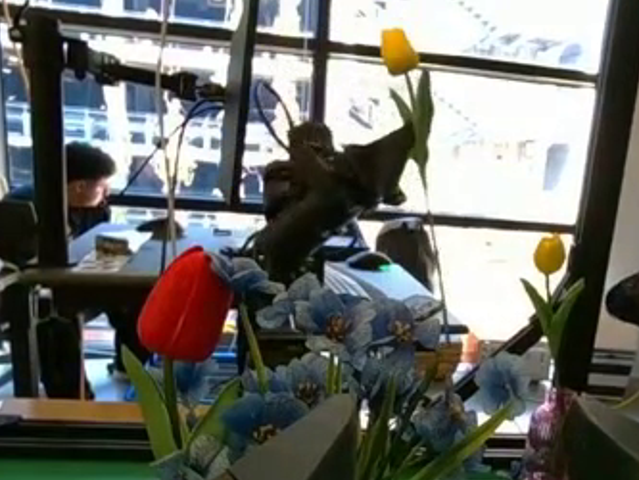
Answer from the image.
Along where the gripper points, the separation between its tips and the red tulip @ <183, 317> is 133 millimeters.
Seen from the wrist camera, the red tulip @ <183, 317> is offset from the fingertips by 99 millimeters left.
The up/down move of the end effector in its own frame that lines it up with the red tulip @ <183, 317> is 29 millimeters down.
